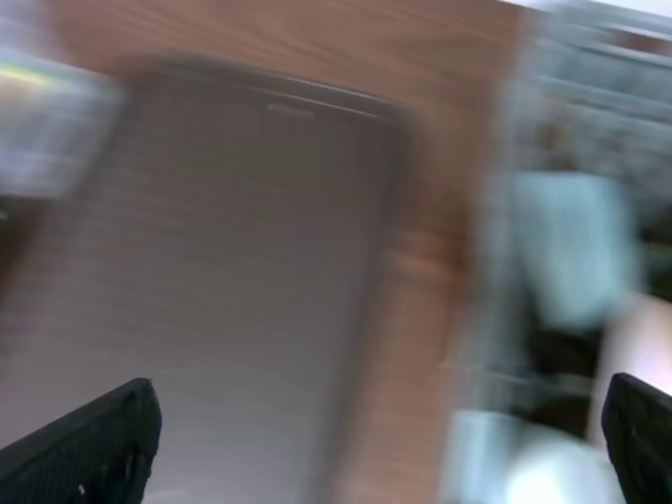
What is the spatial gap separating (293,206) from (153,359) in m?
0.17

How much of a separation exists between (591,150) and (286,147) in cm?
29.6

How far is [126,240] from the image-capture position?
1.367ft

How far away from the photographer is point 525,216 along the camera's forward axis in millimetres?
316

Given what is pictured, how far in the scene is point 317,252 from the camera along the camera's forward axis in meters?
0.41

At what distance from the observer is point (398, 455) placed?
1.149ft

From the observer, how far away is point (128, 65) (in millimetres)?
487

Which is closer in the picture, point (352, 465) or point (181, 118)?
point (352, 465)

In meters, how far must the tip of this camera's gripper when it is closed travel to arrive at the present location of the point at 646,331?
0.27

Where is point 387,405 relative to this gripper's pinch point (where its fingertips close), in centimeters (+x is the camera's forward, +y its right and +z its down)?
(26.9, 3.4, 8.9)

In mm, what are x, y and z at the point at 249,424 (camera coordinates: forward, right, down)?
(361, -66, 135)

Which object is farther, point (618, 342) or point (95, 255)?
point (95, 255)

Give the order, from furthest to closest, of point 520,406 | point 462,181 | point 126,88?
1. point 126,88
2. point 462,181
3. point 520,406

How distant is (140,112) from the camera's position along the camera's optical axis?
1.515ft

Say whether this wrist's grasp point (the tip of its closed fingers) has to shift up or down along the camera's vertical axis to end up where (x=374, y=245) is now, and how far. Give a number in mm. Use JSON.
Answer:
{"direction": "up", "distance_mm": 40}

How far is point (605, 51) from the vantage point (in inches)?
15.62

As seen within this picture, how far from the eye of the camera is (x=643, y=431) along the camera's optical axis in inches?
3.06

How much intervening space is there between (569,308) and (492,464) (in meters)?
0.11

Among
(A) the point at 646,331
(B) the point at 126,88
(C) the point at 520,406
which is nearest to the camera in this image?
(A) the point at 646,331

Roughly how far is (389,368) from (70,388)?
0.836 feet

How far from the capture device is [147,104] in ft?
1.53

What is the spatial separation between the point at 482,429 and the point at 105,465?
0.26 meters

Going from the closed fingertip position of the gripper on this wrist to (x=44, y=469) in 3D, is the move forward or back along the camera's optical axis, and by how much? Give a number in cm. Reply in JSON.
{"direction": "back", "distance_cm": 2.7}

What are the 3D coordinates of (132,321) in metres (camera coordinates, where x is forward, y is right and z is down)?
(0.392, -0.169, 0.058)

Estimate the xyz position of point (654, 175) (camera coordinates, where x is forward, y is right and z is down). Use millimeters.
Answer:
(402, 300, -72)

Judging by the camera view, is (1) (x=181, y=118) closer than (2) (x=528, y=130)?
No

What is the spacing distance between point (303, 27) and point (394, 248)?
0.906 feet
